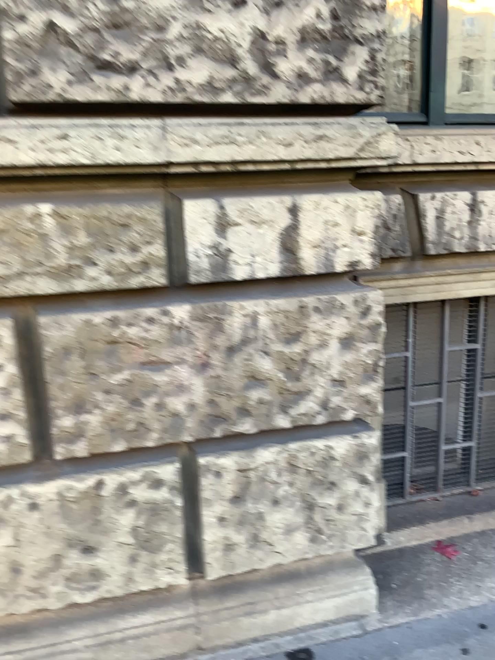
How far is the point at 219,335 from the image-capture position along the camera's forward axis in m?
1.71

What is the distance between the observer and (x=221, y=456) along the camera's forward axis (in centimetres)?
180

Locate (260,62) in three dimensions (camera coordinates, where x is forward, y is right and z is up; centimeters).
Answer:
(157, 4, 75)

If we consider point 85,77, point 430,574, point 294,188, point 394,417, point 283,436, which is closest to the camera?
point 85,77

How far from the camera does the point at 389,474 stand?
8.47ft

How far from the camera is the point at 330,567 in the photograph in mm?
2023

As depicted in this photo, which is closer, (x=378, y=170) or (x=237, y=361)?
(x=237, y=361)

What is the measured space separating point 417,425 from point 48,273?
1.80 meters

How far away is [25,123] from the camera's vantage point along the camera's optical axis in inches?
57.0

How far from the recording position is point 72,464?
5.65 ft

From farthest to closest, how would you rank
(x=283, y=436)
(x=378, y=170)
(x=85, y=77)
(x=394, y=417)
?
(x=394, y=417) → (x=378, y=170) → (x=283, y=436) → (x=85, y=77)

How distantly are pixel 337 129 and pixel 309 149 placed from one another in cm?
11

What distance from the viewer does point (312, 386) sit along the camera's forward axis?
182cm

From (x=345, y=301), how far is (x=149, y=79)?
88 cm

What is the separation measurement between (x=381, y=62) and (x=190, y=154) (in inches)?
26.2

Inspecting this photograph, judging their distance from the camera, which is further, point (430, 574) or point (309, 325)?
point (430, 574)

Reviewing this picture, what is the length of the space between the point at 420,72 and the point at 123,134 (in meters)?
1.51

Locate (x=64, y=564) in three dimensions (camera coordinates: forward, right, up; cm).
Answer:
(174, -58, -77)

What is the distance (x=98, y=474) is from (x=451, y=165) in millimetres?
1673

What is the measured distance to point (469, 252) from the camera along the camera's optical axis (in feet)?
7.22

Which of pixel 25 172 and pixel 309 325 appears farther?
pixel 309 325

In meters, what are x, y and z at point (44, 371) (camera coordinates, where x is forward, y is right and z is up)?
(1.61, -0.60, -0.14)

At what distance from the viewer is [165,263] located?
5.47 ft
